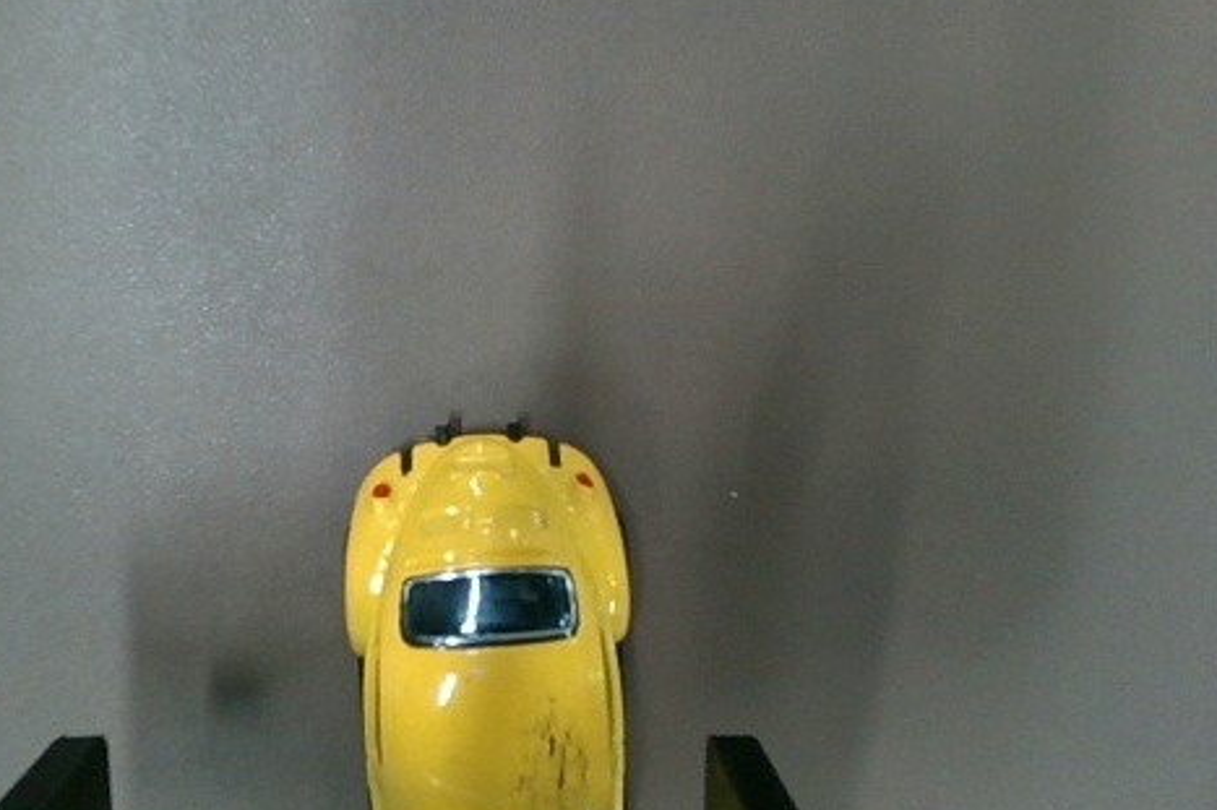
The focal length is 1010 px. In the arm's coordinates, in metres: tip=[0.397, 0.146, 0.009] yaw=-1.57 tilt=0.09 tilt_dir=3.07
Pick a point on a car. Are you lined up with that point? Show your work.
Car: at (493, 738)
Where the gripper would land: (411, 754)
Gap right in the image ~ 0.013 m
Gap up in the image ~ 0.014 m
Image right, in the arm's axes = (cos(yaw), sin(yaw)) = (cos(-1.57), sin(-1.57)) = (0.001, -1.000)
Image up, in the arm's axes = (-sin(yaw), cos(yaw)) = (1.000, 0.001)
Move = gap right * image right + gap up * image up = 0.013 * (0.001, -1.000) + 0.014 * (1.000, 0.001) = (0.014, -0.013) m
Target = tip + move = (0.397, 0.146) + (0.014, -0.013) = (0.411, 0.133) m
Length of the move = sqrt(0.014**2 + (-0.013)**2) = 0.019 m
Lined up (within 0.02 m)? 0.019 < 0.02, so yes
